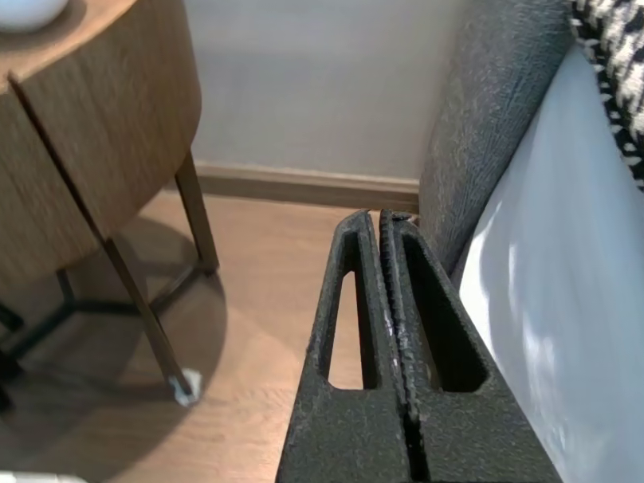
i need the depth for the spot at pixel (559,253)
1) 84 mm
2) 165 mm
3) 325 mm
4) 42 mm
3
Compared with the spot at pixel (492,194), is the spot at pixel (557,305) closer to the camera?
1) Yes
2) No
1
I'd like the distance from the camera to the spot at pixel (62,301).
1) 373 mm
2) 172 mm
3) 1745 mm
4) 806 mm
4
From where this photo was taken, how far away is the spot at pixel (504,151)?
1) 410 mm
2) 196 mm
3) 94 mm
1
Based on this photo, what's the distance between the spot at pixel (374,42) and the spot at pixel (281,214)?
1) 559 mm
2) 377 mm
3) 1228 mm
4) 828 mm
2
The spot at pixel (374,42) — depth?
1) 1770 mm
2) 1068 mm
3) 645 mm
3
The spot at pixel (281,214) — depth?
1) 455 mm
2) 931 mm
2
